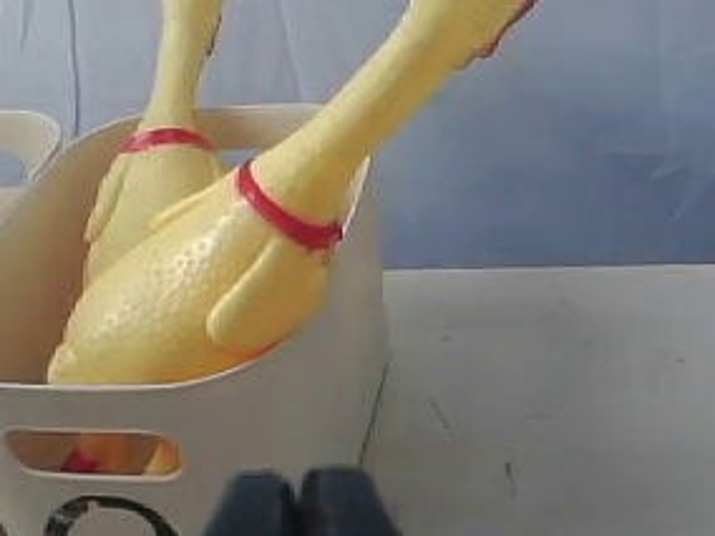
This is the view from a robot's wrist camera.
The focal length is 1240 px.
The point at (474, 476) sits 0.62 m from the camera.
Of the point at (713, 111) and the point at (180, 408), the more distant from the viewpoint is the point at (713, 111).
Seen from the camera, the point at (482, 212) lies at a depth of 0.92 m.
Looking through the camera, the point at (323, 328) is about 0.52 m away.
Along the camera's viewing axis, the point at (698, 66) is 0.81 m out.
